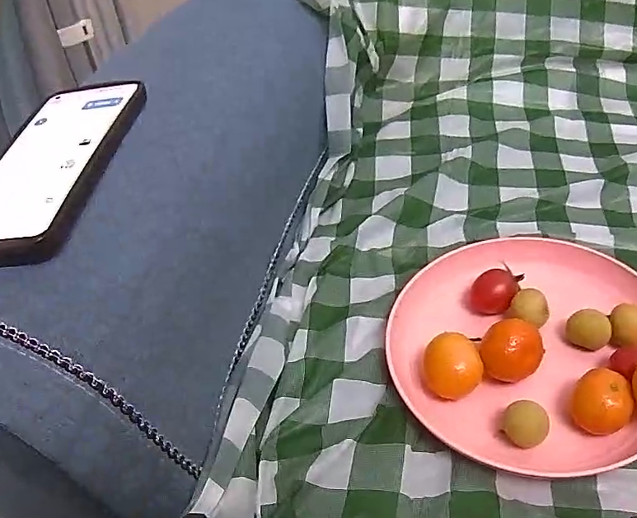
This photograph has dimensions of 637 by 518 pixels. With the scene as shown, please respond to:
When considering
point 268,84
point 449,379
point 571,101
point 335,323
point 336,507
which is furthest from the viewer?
point 571,101

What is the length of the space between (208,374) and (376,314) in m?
0.136

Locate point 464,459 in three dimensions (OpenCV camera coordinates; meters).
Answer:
(0.081, 0.112, 0.323)

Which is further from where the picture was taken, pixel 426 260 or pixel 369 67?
pixel 369 67

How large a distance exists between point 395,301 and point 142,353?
0.181 metres

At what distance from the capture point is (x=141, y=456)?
26.7cm

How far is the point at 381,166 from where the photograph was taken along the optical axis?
578 mm

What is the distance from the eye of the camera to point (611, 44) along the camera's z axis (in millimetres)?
628

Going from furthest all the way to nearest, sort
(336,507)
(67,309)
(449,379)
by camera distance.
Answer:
(449,379)
(336,507)
(67,309)

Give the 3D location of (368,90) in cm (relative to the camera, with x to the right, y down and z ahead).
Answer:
(5.0, -18.8, 66.3)

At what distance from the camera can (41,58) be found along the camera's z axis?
806 mm

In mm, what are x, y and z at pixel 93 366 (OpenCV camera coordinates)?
(-103, 45, 263)

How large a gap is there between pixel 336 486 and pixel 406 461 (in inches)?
1.66

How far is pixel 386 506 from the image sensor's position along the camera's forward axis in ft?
0.998

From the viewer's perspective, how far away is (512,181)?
0.536 meters

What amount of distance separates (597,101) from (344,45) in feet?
0.975

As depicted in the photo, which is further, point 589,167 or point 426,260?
point 589,167

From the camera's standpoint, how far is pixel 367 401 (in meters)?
0.362

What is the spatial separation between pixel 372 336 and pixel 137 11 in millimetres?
907

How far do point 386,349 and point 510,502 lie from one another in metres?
0.123

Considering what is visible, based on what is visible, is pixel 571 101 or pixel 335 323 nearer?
pixel 335 323

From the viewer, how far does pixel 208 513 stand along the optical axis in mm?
291

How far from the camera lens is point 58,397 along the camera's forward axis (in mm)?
244
